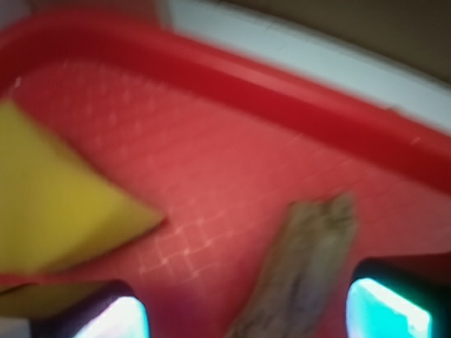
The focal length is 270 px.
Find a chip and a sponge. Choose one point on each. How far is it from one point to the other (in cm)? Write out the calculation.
Chip: at (296, 288), depth ≈ 8.2 cm
Sponge: at (58, 201), depth ≈ 7.2 cm
Difference across the image ≈ 7.2 cm
Depth difference = 8.2 − 7.2 = 1.0 cm
Straight-line distance = √(difference across the image² + depth difference²) = √(7.2² + 1.0²) = 7.3 cm
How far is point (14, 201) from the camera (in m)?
0.07
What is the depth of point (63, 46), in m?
0.11
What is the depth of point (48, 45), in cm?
10.9
